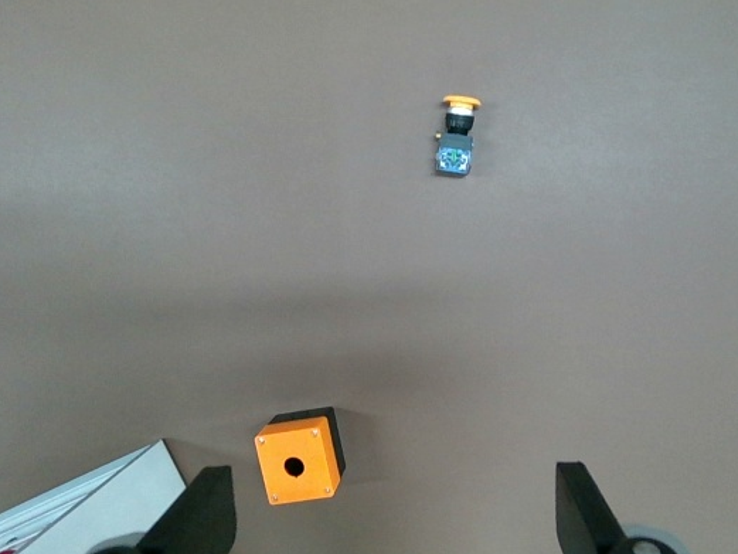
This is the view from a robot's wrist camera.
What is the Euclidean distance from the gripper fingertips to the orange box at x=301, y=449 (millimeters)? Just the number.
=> 446
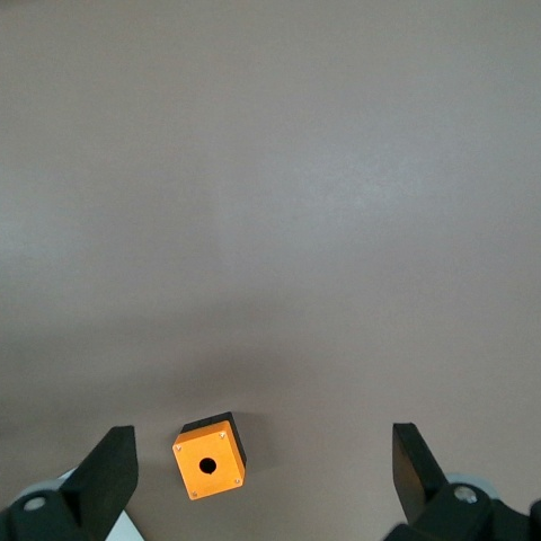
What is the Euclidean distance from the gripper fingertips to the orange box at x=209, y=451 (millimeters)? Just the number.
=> 437
